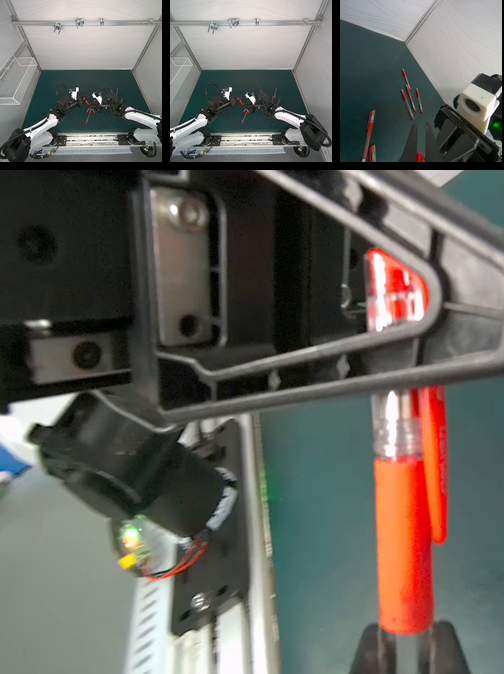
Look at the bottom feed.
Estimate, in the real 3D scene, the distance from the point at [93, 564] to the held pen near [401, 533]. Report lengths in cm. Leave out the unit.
50.6
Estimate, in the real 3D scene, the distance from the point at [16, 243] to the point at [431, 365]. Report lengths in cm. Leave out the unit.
8.0
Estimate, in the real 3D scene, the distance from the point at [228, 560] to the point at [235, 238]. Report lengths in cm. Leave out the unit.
31.8
